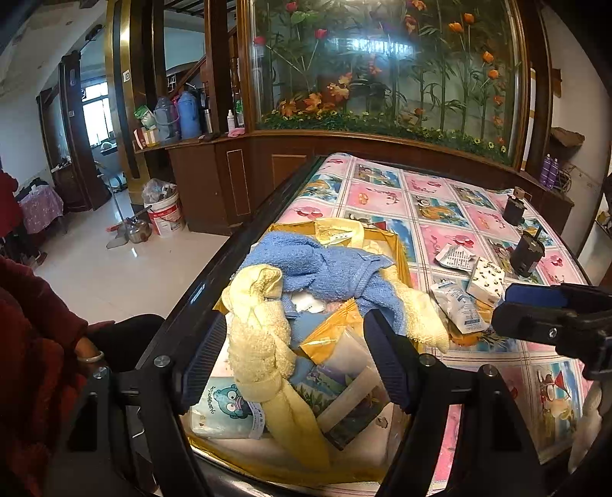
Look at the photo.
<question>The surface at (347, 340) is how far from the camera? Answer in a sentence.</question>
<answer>The surface at (347, 340) lies at roughly 16.2 cm from the camera.</answer>
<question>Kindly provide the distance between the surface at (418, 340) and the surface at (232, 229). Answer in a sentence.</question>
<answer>The real-world distance between the surface at (418, 340) and the surface at (232, 229) is approximately 160.0 cm.</answer>
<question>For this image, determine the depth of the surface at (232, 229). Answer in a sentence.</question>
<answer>The depth of the surface at (232, 229) is 165.1 cm.</answer>
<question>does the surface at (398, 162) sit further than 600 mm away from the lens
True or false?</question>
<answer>True</answer>
